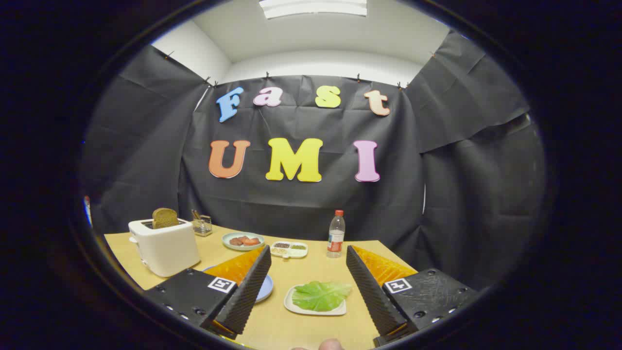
Which is farther away in this picture, the spot at pixel column 269, row 78 or the spot at pixel column 407, row 179? Answer: I think the spot at pixel column 269, row 78.
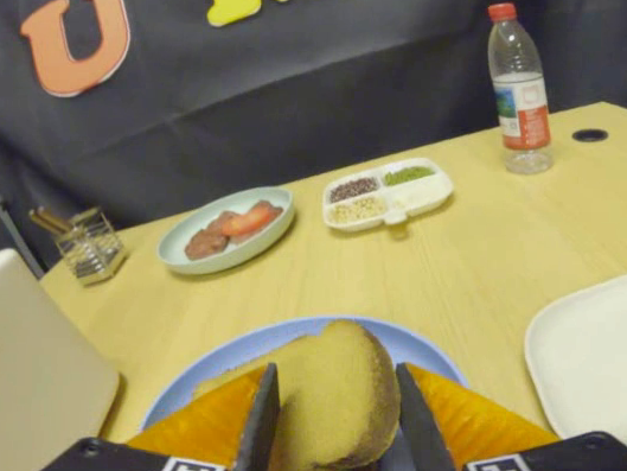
Which is farther away in this picture, the blue plate located at column 436, row 356 or the divided dish located at column 388, row 193? Answer: I think the divided dish.
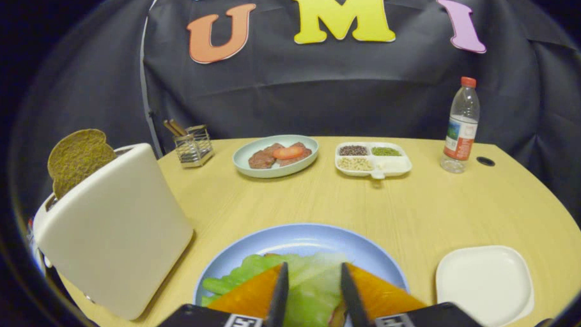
Which is farther away in this picture, the spot at pixel column 309, row 185 or the wooden bench located at column 417, row 211? Answer: I think the spot at pixel column 309, row 185.
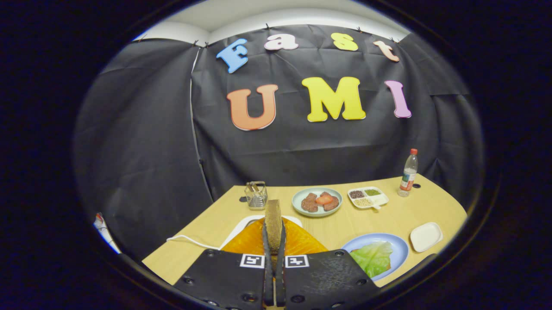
Which is farther away in this picture, the spot at pixel column 327, row 198 or the spot at pixel column 330, row 178? Answer: I think the spot at pixel column 330, row 178.
